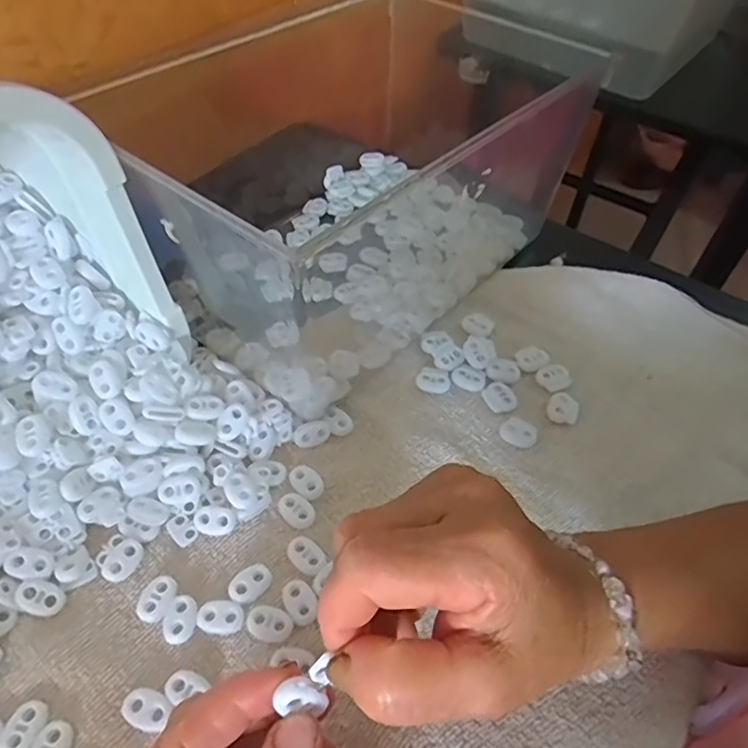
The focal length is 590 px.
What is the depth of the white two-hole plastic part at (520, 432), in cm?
36.3
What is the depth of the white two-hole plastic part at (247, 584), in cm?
29.7
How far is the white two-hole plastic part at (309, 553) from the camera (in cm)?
30.9
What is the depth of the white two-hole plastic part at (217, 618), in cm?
28.6
